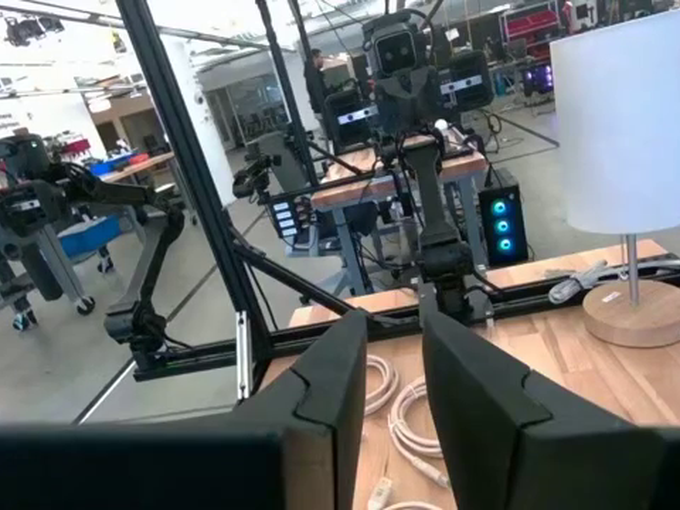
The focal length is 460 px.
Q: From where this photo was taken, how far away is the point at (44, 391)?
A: About 297.4 centimeters.
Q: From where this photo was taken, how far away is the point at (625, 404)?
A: About 53.2 centimeters.
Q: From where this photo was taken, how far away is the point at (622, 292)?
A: About 68.5 centimeters.
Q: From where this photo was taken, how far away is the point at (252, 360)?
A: About 82.4 centimeters.
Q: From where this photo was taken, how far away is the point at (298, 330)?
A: About 89.9 centimeters.
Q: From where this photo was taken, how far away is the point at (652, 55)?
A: About 49.2 centimeters.
